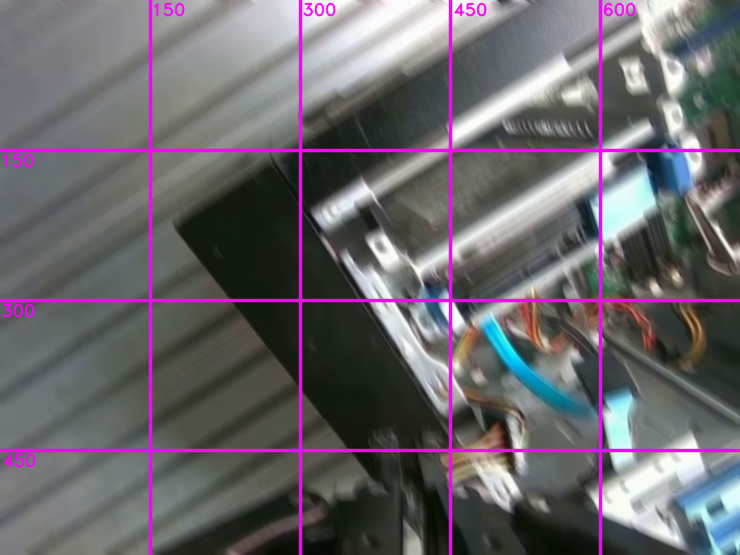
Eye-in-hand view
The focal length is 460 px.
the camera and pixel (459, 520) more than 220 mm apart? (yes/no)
No

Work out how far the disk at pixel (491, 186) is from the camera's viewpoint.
Looks like 221 mm.

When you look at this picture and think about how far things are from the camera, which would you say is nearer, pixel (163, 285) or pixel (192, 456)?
Pixel (163, 285) is nearer the lens.

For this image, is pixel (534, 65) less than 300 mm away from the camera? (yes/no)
Yes

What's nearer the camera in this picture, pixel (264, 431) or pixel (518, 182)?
Should be pixel (518, 182).

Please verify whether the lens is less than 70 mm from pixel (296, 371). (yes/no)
No

